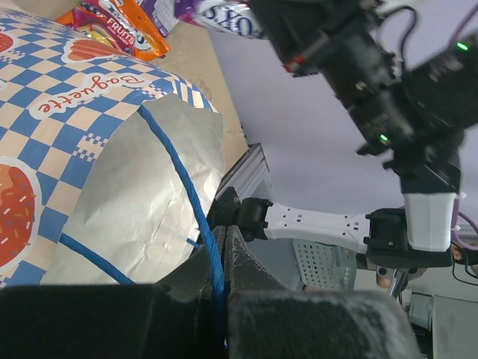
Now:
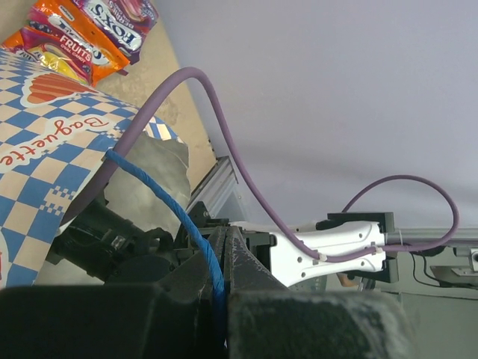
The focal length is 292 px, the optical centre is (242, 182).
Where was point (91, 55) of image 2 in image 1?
[134, 39]
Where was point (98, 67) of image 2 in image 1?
[140, 52]
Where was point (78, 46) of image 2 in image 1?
[123, 29]
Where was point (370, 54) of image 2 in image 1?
[414, 36]
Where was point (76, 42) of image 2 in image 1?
[122, 25]
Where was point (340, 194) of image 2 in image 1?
[373, 184]
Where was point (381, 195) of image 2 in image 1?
hidden
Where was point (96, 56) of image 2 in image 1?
[139, 41]
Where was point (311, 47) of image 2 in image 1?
hidden
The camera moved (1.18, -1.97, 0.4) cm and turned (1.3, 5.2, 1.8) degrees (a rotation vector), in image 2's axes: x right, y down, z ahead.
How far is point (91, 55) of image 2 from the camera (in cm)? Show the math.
Match in image 1: (134, 39)
Lens distortion: small
With the camera's turn undone = (134, 39) rotated by (-1.3, -5.2, -1.8) degrees = (100, 46)
Parallax in x = 100 - 91 = 9 px, too small to triangulate
Estimated depth ≈ 46.1 cm
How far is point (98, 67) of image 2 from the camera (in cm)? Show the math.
Match in image 1: (140, 52)
Lens distortion: small
With the camera's turn undone = (140, 52) rotated by (-1.3, -5.2, -1.8) degrees = (106, 59)
Parallax in x = 106 - 98 = 8 px, too small to triangulate
Estimated depth ≈ 48.1 cm
